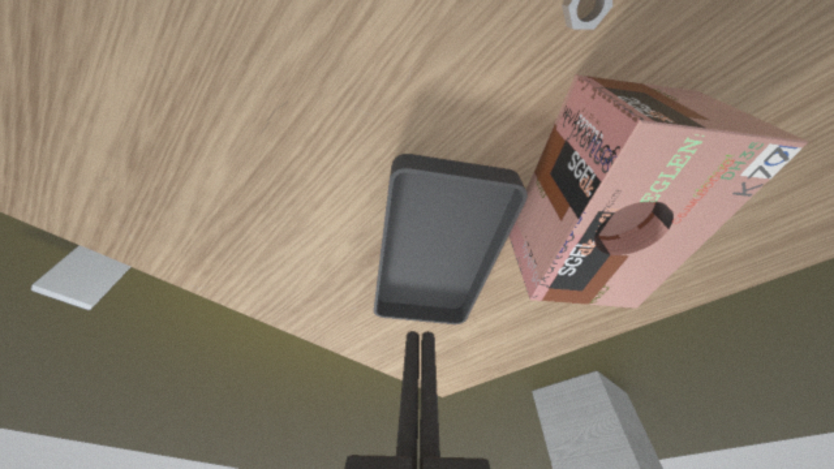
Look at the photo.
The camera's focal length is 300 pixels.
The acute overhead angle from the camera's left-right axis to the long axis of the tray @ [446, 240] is 81 degrees.
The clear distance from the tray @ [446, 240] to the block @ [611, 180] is 0.2in.
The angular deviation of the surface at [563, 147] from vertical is 0 degrees.
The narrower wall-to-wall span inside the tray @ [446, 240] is 2.4in.
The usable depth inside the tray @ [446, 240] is 0.5in.
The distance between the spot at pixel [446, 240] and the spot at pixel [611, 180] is 3.8in.
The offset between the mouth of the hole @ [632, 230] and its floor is 0.4in.
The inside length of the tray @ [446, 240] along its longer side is 4.6in.
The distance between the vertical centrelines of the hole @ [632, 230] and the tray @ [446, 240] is 3.5in.
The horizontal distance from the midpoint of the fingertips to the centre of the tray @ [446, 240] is 0.6in.
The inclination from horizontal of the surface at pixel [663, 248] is 0 degrees.
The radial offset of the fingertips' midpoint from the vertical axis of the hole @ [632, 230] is 3.6in.
